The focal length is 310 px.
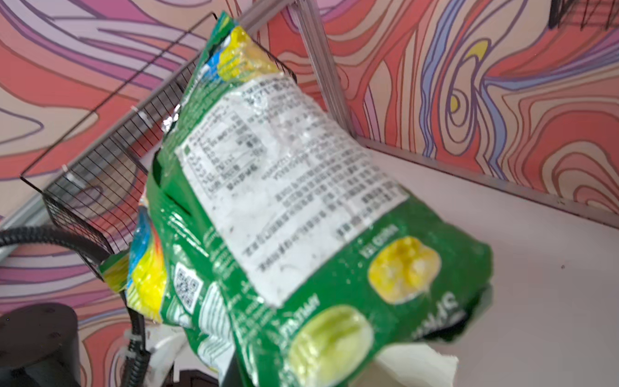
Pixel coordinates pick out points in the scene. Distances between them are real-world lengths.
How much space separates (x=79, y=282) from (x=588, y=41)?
2.613 feet

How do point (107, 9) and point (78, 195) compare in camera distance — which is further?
point (78, 195)

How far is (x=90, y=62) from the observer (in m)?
0.40

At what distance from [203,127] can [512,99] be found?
1.836ft

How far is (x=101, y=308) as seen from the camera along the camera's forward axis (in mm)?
537

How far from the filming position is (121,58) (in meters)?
0.42

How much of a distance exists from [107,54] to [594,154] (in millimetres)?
717

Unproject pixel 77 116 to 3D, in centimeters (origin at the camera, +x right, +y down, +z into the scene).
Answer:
(-33.7, -10.4, 40.8)

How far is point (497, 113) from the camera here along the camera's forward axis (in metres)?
0.55

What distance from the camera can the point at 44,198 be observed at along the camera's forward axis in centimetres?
38.6

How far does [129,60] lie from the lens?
431mm

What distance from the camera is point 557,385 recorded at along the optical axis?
42.9 cm

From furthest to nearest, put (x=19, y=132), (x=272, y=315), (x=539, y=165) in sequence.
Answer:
(x=539, y=165) > (x=19, y=132) > (x=272, y=315)

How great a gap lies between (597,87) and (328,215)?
1.739 feet

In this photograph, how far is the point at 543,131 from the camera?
520 mm

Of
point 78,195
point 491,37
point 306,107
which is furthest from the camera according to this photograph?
point 491,37

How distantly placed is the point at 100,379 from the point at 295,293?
2.388 feet

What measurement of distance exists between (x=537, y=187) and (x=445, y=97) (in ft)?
0.71

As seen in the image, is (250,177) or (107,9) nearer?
(250,177)

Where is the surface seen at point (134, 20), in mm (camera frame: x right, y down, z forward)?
(-260, -240, 419)

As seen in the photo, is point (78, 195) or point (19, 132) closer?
point (19, 132)

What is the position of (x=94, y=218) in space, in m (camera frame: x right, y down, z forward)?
(-0.345, 0.038, 0.463)

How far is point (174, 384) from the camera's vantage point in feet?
0.84
